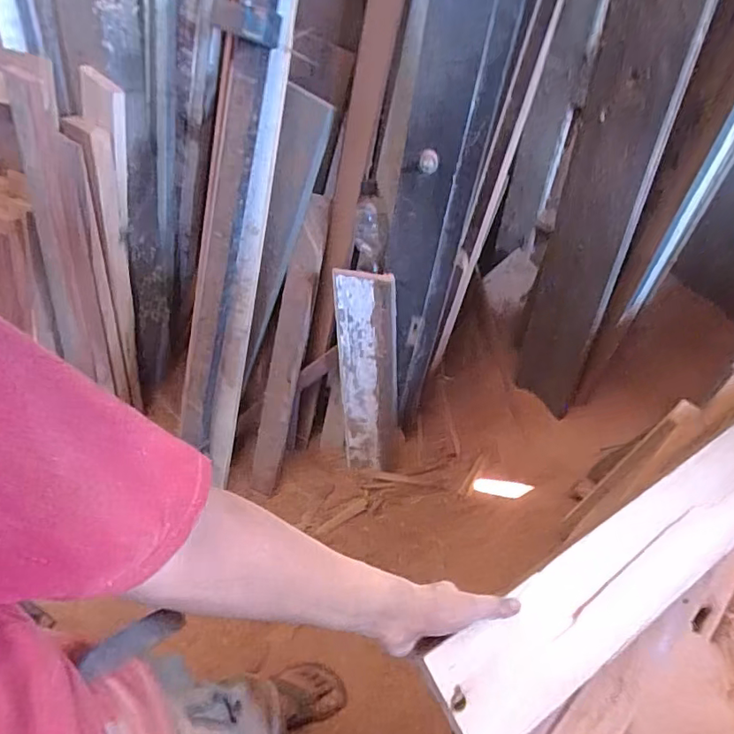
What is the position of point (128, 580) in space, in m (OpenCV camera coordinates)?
(-0.130, 0.117, 0.298)

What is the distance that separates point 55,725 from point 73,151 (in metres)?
1.23

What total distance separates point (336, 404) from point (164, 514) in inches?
44.57

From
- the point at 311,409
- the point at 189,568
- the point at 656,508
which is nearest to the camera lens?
the point at 189,568

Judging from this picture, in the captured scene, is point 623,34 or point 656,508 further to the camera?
point 623,34

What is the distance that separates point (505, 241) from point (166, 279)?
3.222 ft

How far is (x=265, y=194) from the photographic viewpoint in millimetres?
1189

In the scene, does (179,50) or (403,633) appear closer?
(403,633)

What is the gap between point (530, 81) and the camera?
39.66 inches

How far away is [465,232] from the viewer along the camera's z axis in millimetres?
1187

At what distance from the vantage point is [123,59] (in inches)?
47.93

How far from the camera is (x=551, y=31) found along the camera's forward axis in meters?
0.97

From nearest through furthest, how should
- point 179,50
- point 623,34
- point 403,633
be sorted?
point 403,633, point 623,34, point 179,50

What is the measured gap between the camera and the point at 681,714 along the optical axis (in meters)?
0.66

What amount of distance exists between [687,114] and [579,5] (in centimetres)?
32.5

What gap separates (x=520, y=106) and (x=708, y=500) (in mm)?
769

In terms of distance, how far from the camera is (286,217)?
1.24m

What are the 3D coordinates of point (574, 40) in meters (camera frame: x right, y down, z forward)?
(0.438, -0.689, 1.151)

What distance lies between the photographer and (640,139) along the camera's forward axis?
3.412ft

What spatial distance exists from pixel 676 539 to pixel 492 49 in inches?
30.56

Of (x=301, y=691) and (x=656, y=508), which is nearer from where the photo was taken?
(x=656, y=508)

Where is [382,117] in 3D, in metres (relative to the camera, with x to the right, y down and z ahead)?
(0.033, -0.535, 1.169)

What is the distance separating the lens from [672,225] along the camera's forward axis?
3.499 ft
